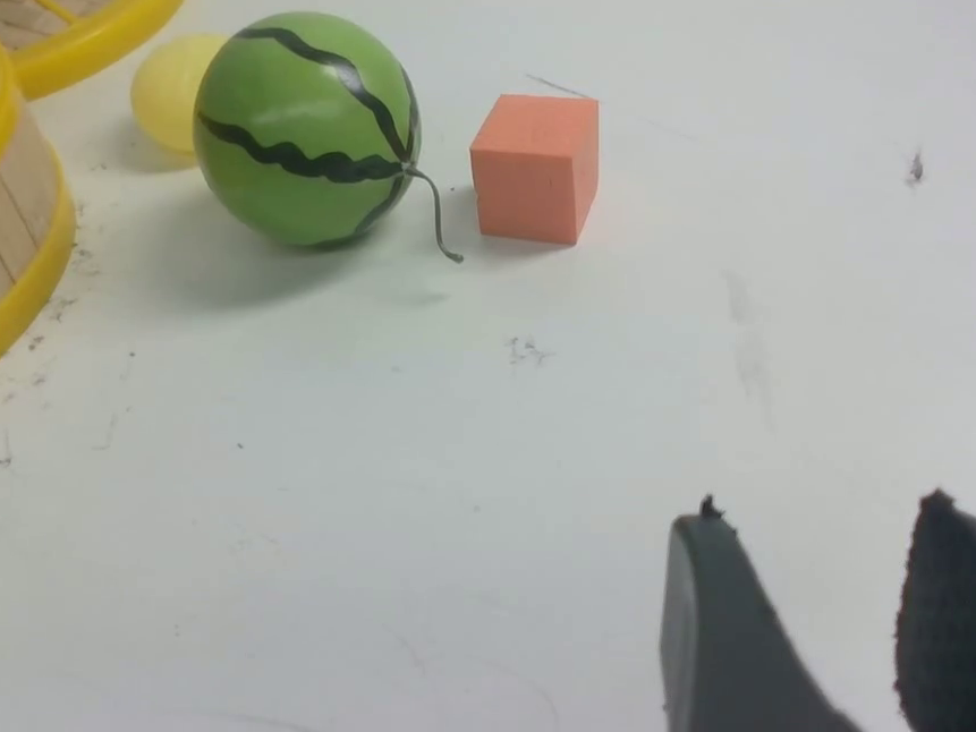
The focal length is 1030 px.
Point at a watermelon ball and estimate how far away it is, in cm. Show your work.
Position in the image: (307, 116)
Endpoints: (227, 42), (386, 213)
Size in the image = sqrt((386 - 227)^2 + (213 - 42)^2) = 233 px
Real size ≈ 7.5 cm
Distance = focal length * real size / size in the image = 1030 * 7.5 / 233 = 33.2 cm
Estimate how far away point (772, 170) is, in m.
0.36
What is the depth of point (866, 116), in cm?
37.4
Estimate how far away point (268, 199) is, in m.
0.33
